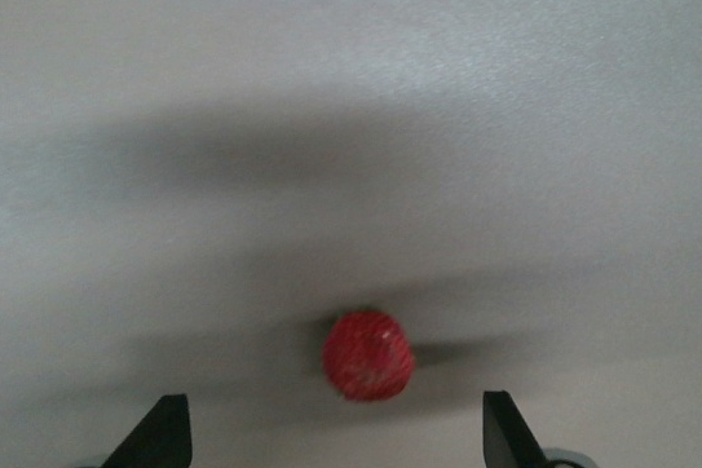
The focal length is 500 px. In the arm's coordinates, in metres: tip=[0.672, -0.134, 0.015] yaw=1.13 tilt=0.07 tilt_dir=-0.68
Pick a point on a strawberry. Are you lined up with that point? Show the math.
Strawberry: at (367, 357)
Spot straight below the gripper: (338, 391)
Error right in the image ≈ 0.010 m
Error up in the image ≈ 0.012 m
Image right, in the arm's axes = (cos(yaw), sin(yaw)) = (cos(1.13), sin(1.13)) = (0.427, 0.904)
Image up, in the arm's axes = (-sin(yaw), cos(yaw)) = (-0.904, 0.427)
Move = error right × image right + error up × image up = 0.010 × (0.427, 0.904) + 0.012 × (-0.904, 0.427) = (-0.007, 0.014) m
Goal = tip + move = (0.672, -0.134) + (-0.007, 0.014) = (0.665, -0.120) m
Length of the move = √((-0.007)² + 0.014²) = 0.016 m
Lined up (within 0.02 m)? 0.016 < 0.02, so yes
